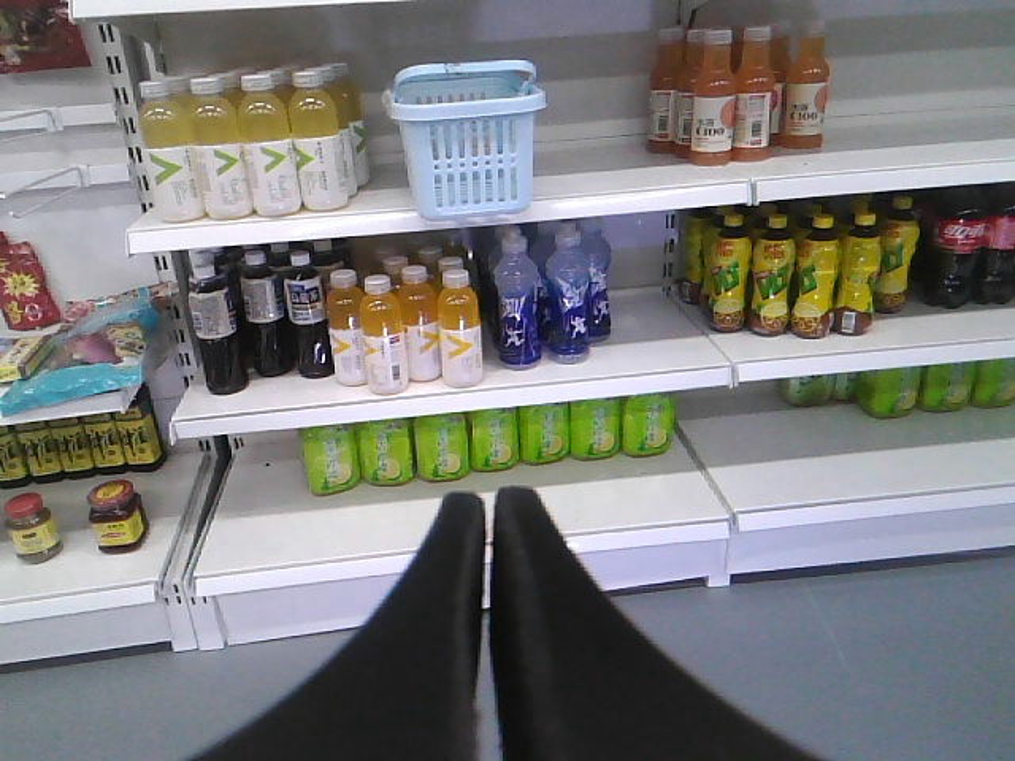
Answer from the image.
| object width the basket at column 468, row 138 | 16.8 cm |
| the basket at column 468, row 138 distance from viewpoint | 98.4 cm |
